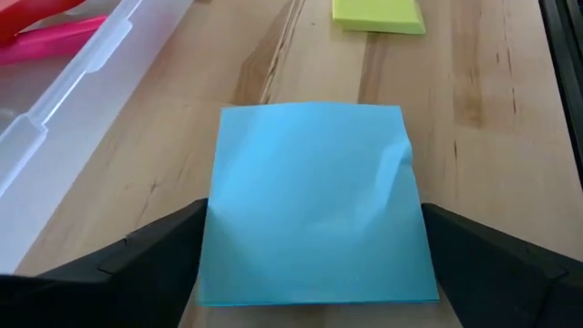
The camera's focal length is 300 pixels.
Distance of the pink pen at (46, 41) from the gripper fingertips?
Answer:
Around 0.133 m, I'd say.
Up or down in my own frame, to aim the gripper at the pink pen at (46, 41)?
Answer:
Move up.
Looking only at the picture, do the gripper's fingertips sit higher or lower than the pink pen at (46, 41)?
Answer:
In the picture, the gripper's fingertips appear lower than the pink pen at (46, 41).
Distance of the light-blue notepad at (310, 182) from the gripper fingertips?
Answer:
Around 0.019 m, I'd say.
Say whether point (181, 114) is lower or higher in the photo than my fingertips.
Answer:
In the photo, point (181, 114) appears higher than the fingertips.
